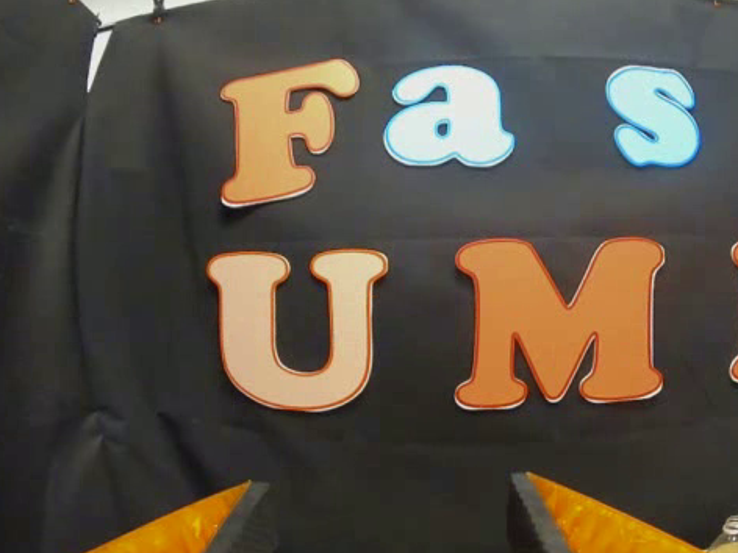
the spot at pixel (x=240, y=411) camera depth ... 82 cm.
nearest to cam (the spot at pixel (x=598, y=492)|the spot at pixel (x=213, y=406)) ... The spot at pixel (x=598, y=492).
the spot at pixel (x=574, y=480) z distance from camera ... 72 cm.
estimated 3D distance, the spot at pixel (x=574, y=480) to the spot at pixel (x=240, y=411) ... 59 cm.
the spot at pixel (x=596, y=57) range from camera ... 71 cm.
